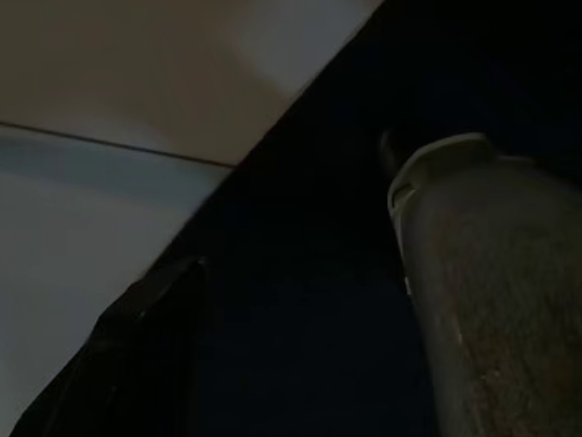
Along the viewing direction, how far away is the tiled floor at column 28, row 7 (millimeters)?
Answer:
roughly 413 mm
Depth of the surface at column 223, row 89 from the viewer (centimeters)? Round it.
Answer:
roughly 41 cm
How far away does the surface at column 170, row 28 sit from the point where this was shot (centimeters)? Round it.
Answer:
roughly 40 cm
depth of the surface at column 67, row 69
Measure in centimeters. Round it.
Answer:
roughly 41 cm
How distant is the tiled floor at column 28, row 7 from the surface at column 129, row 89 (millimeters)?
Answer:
roughly 79 mm
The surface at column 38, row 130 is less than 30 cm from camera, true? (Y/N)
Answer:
N
